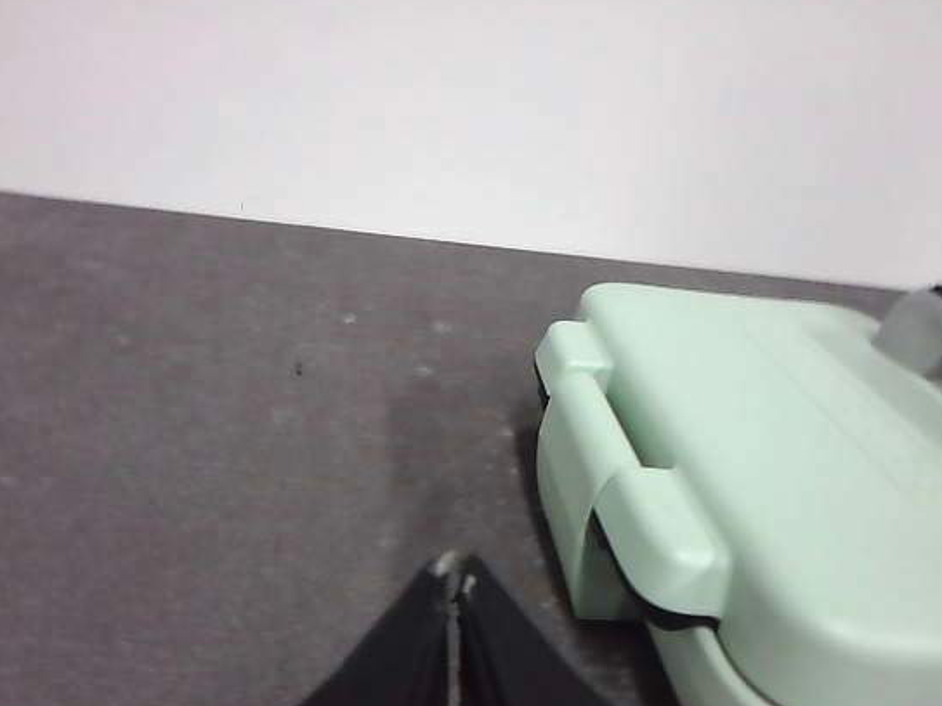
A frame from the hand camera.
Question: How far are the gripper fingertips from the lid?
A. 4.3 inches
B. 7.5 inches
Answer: B

